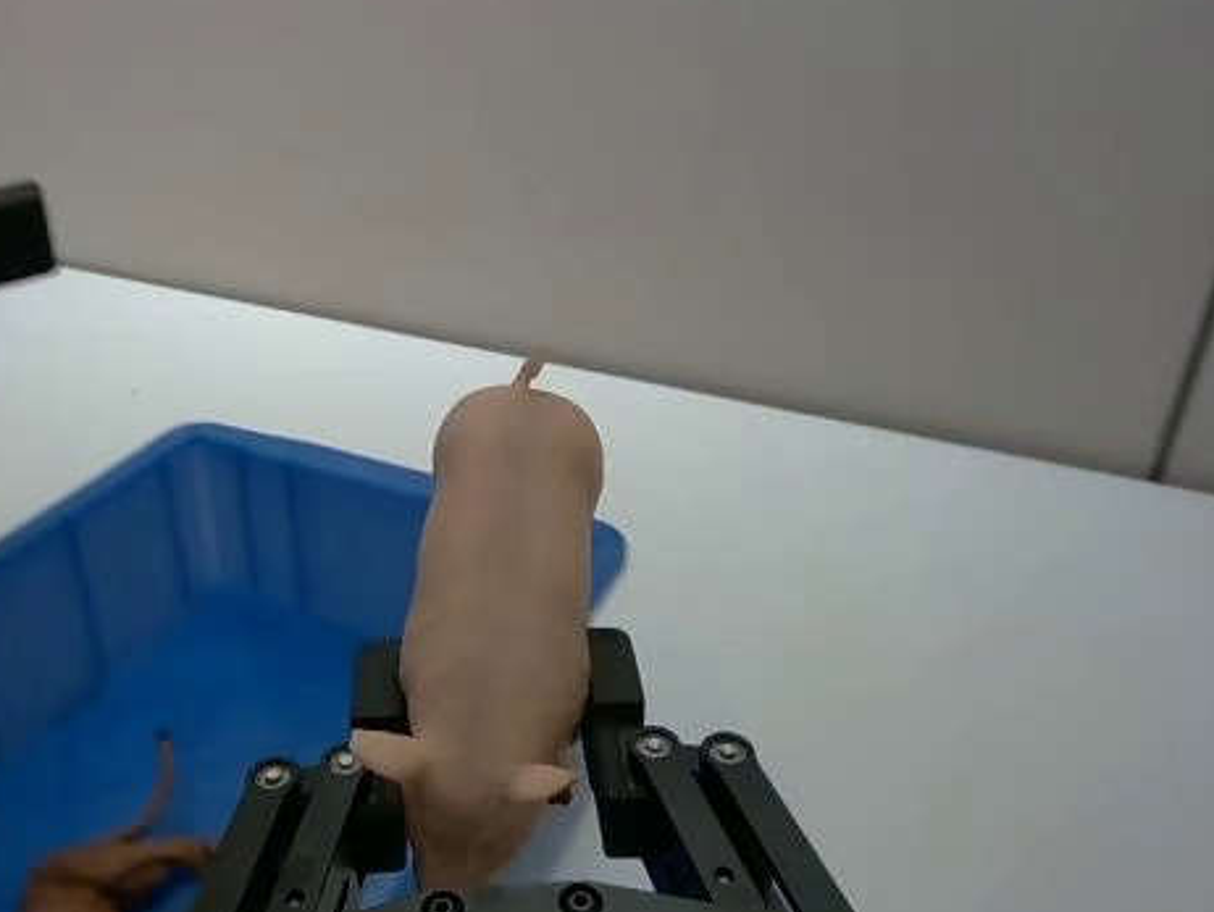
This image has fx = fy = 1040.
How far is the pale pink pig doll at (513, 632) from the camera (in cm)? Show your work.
Physical size ≈ 2.7 cm
Edge pixels: (414, 605), (586, 653)
Size in the image = sqrt((586 - 414)^2 + (653 - 605)^2) = 179 px
Depth = focal length * physical size / size in the image = 1040 * 2.7 / 179 = 15.7 cm
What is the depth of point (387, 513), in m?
0.354
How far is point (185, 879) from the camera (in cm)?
28.6
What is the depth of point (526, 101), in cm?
54.6
